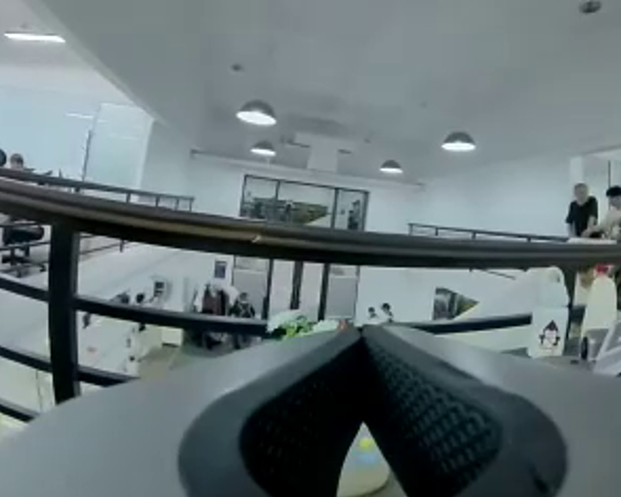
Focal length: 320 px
Query: Is pixel (348, 127) at less than 10 m from the camera?
A) No
B) Yes
Result: B
Query: which is nearer, pixel (283, 281) or pixel (474, 283)
A) pixel (283, 281)
B) pixel (474, 283)
Result: B
Query: how far is it pixel (485, 43) to pixel (474, 283)
A) 4.76 m
B) 8.31 m
C) 2.72 m
Result: A
Query: Of pixel (485, 43) and pixel (394, 224), which one is farther from the camera?
A) pixel (394, 224)
B) pixel (485, 43)
Result: A
